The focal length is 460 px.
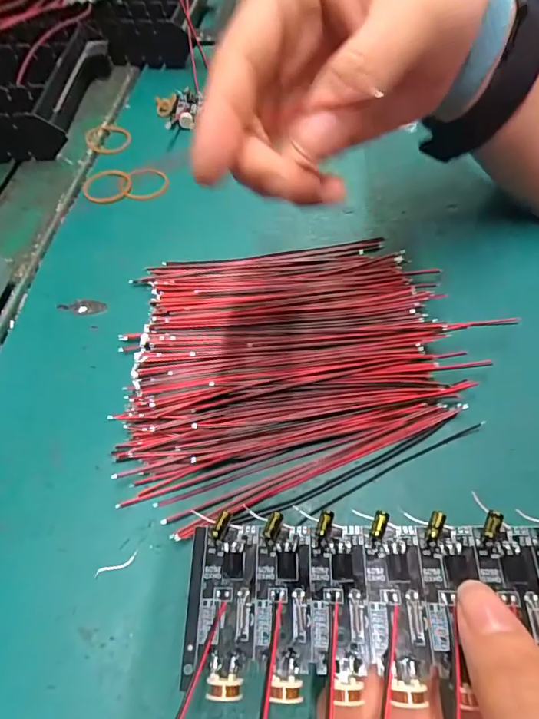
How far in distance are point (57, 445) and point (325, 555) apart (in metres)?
0.138

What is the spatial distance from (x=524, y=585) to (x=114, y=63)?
0.462 m

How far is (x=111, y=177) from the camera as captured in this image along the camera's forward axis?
31.2cm

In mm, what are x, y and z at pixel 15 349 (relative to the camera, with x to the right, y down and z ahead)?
(-135, -5, 244)

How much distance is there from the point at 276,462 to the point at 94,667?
0.100 metres

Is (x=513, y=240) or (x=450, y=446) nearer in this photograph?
(x=450, y=446)

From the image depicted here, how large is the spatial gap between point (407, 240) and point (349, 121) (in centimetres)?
15.2

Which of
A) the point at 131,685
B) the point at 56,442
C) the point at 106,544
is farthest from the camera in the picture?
the point at 56,442

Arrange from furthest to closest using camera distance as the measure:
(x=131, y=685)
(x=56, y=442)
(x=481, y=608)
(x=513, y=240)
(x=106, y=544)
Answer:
(x=513, y=240) > (x=56, y=442) > (x=106, y=544) > (x=131, y=685) > (x=481, y=608)

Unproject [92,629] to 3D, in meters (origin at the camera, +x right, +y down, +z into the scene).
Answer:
(-0.066, 0.100, 0.171)

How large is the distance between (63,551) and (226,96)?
0.580 feet

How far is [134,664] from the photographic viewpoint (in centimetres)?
16.3

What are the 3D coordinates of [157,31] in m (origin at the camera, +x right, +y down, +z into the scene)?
(-0.090, -0.264, 0.369)

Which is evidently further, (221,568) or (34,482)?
(34,482)

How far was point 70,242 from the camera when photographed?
11.18 inches

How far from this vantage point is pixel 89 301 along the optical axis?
25.7 centimetres

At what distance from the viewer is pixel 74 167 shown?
32.0cm

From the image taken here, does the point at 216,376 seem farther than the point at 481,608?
Yes

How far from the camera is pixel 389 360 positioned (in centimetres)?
21.7

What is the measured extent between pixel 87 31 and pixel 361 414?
1.250ft

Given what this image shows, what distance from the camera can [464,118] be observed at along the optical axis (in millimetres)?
212

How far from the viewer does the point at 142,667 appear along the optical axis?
0.533 feet

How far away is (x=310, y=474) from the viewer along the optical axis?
0.659 feet
